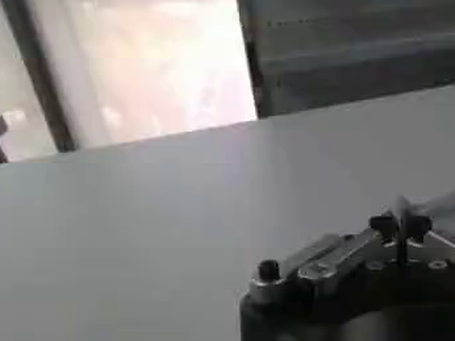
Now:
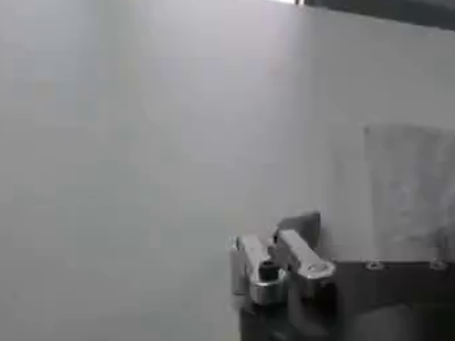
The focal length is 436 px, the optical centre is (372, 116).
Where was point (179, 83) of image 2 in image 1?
[110, 285]
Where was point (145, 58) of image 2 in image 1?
[70, 264]
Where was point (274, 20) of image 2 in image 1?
[214, 154]
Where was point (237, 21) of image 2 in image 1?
[174, 171]
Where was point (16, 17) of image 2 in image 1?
out of view
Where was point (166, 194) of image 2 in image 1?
out of view
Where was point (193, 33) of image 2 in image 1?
[126, 207]
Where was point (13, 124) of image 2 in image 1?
out of view
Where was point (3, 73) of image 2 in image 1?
out of view
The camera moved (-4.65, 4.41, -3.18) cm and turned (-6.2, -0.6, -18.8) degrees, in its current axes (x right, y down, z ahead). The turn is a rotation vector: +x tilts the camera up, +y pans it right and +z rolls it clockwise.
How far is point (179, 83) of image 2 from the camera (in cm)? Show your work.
Match in image 1: (110, 285)
Lens distortion: small
Without the rotation = (110, 285) rotated by (6.2, 0.6, 18.8) degrees = (91, 144)
Shift in x = 91 - 179 = -88 px
Pixels from centre = 91 - 372 = -281 px
Depth = (focal length × move right - pixels from centre × move ahead) / shift = (436 × (-4.65) - (-281) × (-3.18)) / (-88) = (-2027.4 - 893.58) / (-88) = -2920.98 / (-88) = 33.2 cm
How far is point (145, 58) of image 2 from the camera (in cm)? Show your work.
Match in image 1: (70, 264)
Lens distortion: small
Without the rotation = (70, 264) rotated by (6.2, 0.6, 18.8) degrees = (59, 113)
Shift in x = 59 - 145 = -86 px
Pixels from centre = 59 - 372 = -313 px
Depth = (focal length × move right - pixels from centre × move ahead) / shift = (436 × (-4.65) - (-313) × (-3.18)) / (-86) = (-2027.4 - 995.34) / (-86) = -3022.74 / (-86) = 35.1 cm
